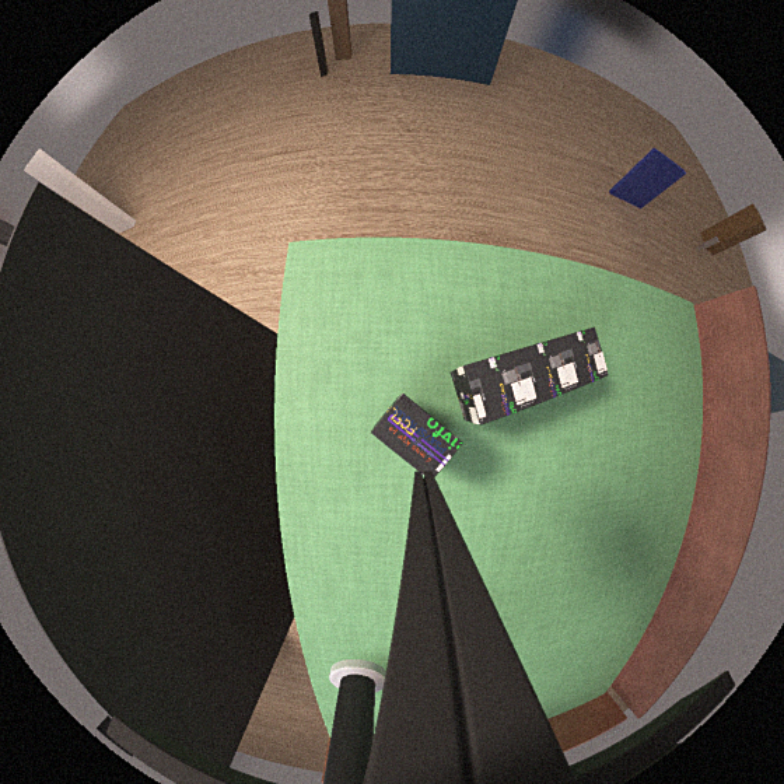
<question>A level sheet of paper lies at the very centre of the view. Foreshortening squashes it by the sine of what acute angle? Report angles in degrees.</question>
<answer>approx. 88 deg</answer>
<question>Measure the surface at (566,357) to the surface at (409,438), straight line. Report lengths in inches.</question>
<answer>approx. 7.0 inches</answer>
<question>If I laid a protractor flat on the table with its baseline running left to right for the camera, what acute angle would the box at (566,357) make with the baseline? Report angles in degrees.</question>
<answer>approx. 17 deg</answer>
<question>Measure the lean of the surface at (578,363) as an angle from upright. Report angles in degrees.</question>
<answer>approx. 90 deg</answer>
